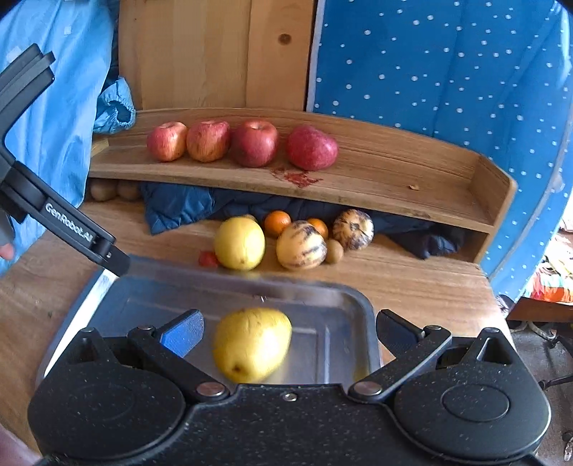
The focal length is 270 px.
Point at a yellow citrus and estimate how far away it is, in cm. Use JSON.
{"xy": [239, 243], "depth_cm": 27.1}
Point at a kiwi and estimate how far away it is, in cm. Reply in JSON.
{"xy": [335, 251], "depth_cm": 30.4}
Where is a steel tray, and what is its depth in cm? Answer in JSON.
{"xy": [322, 290], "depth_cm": 26.4}
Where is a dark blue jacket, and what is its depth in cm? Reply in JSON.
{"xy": [178, 208], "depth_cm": 33.4}
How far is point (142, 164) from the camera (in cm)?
34.8
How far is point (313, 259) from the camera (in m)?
0.279
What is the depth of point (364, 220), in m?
0.312
